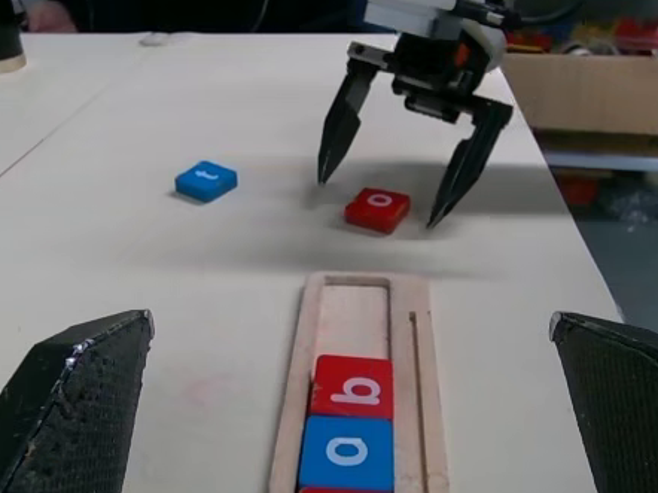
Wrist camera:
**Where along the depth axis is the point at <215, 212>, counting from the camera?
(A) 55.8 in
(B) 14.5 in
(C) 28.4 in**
B

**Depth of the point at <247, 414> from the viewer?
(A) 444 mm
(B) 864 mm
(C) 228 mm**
C

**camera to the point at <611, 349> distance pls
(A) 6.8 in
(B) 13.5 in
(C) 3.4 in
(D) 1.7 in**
C

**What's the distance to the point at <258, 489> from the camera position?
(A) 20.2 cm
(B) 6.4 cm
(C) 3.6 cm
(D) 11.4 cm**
A

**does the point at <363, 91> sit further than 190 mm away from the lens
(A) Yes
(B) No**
A

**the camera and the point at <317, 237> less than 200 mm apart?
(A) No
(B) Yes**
A

